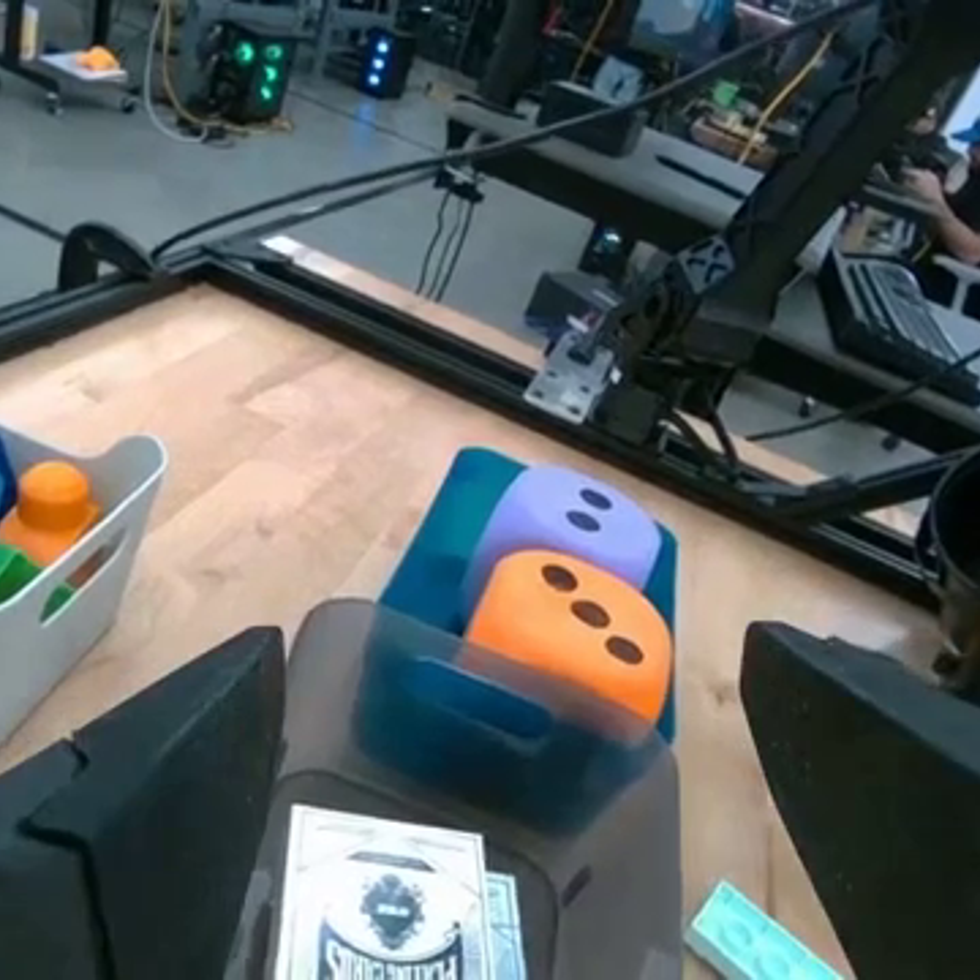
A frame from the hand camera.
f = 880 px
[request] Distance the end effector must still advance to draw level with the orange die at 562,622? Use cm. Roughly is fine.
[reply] Roughly 21cm.
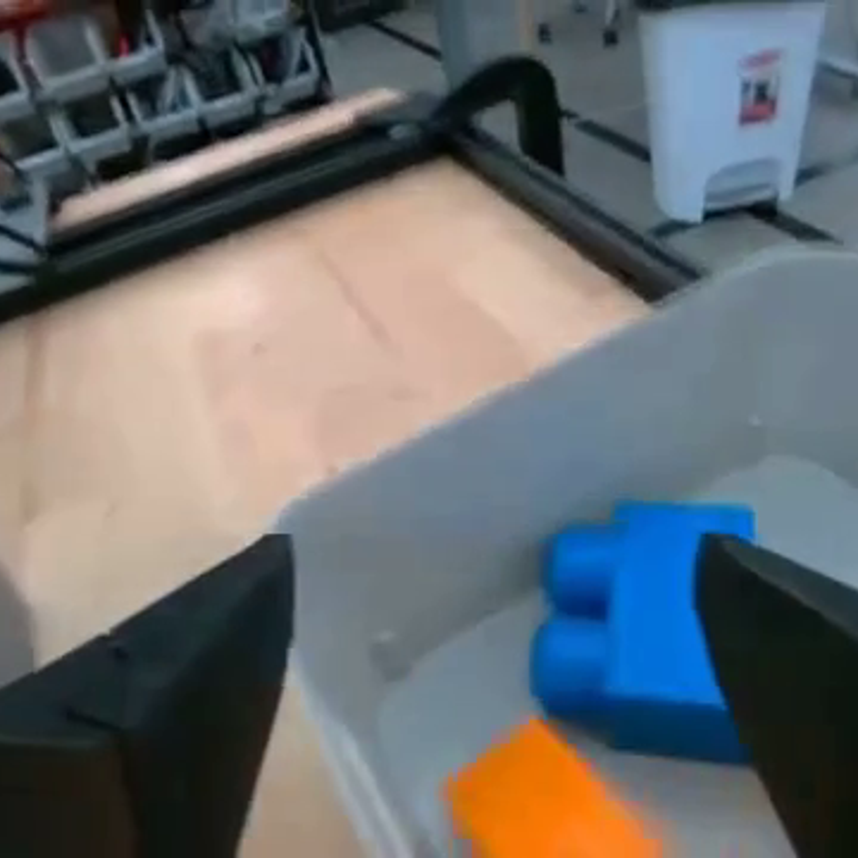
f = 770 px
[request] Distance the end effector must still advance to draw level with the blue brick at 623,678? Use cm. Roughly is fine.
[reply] Roughly 6cm.
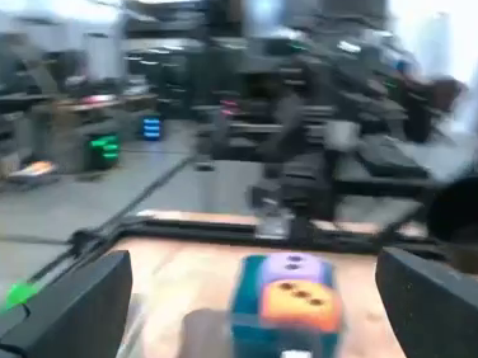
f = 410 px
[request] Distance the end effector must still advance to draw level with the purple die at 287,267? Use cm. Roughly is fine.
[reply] Roughly 38cm.
